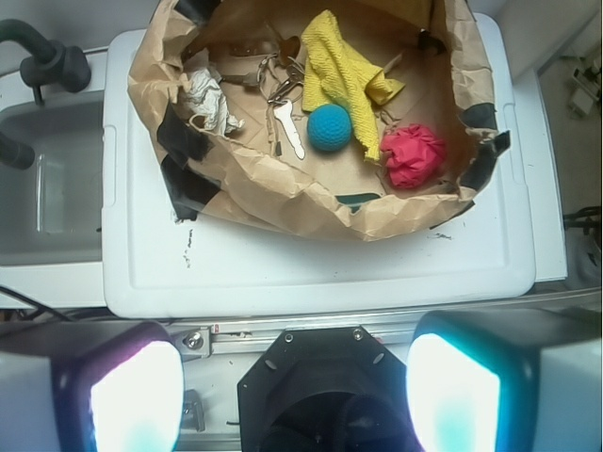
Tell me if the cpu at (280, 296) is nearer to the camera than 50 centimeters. No cpu visible.
